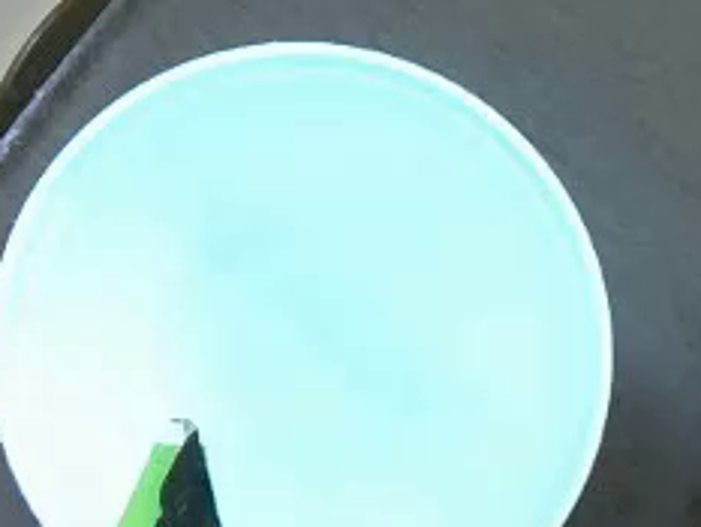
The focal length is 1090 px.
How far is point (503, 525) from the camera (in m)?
0.187
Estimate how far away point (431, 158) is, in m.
0.197
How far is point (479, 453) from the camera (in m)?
0.191
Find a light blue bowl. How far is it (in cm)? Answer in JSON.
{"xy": [302, 251], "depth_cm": 19.5}
